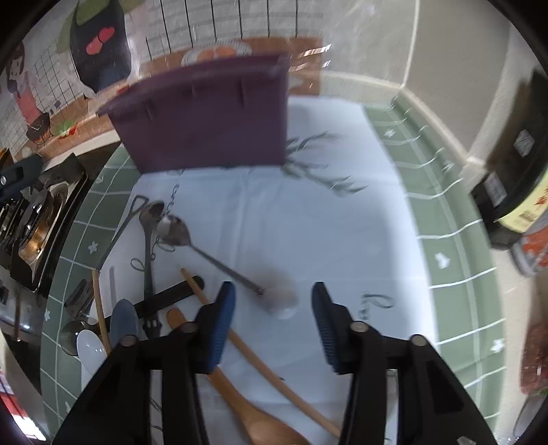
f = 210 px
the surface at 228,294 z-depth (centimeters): 10.1
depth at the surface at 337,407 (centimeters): 9.6
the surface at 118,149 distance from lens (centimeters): 24.4
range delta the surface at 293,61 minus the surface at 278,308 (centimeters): 10.8
